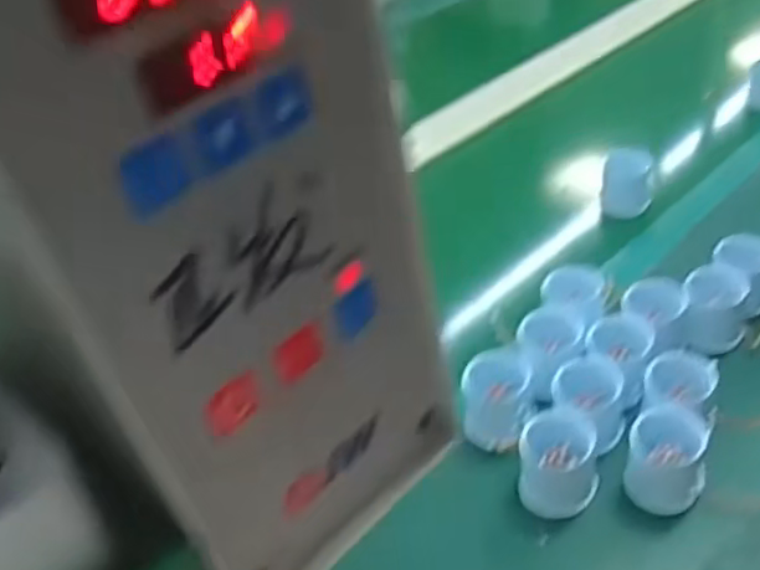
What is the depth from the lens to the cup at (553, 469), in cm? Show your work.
Edge pixels: (557, 405), (557, 520)
Actual size across the view: about 8.2 cm
Apparent size = 520 - 405 = 115 px
Focal length: about 810 px
Distance from the camera = focal length * actual size / apparent size = 810 * 8.2 / 115 = 57.8 cm
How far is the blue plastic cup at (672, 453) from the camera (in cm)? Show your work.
Edge pixels: (666, 402), (666, 516)
Actual size across the view: about 8.1 cm
Apparent size = 516 - 402 = 114 px
Distance from the camera = focal length * actual size / apparent size = 810 * 8.1 / 114 = 57.6 cm
